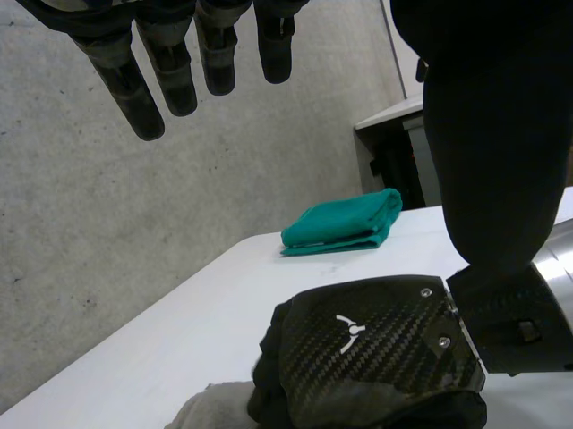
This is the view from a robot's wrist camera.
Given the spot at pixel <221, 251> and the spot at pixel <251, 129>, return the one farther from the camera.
the spot at pixel <251, 129>
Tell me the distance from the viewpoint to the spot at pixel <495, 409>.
about 0.259 m
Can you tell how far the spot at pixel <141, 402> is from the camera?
about 0.411 m
